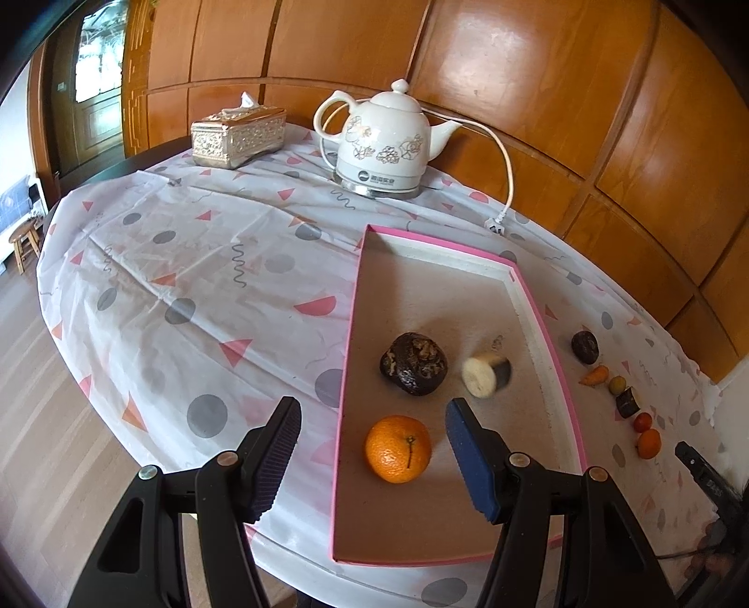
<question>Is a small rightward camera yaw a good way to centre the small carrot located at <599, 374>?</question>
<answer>yes</answer>
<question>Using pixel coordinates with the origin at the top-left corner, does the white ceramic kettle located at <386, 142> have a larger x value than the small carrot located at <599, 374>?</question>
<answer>no</answer>
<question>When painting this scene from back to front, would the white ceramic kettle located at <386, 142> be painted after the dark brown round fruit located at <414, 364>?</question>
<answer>no</answer>
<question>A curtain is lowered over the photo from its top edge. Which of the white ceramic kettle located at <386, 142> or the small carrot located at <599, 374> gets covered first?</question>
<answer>the white ceramic kettle</answer>
